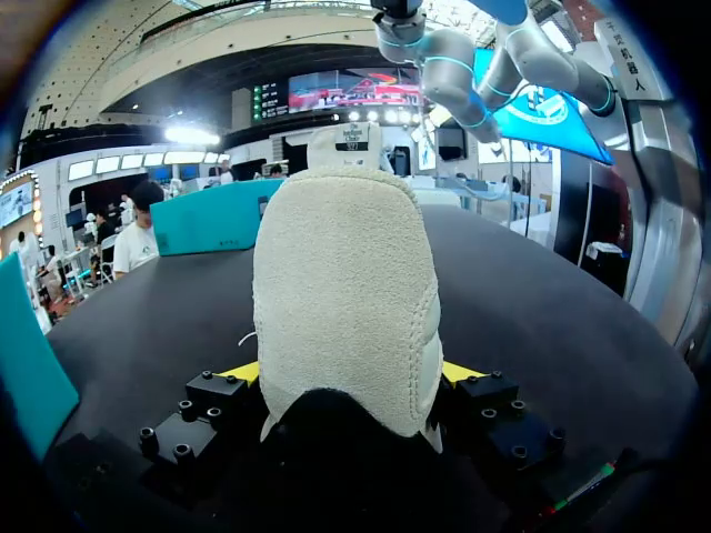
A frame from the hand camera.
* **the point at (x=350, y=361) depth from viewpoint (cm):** 6.2
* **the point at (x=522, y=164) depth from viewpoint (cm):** 265.5
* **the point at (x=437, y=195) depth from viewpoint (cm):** 165.4
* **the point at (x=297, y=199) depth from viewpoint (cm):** 6.8
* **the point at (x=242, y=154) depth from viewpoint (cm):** 544.7
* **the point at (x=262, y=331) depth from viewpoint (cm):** 7.0
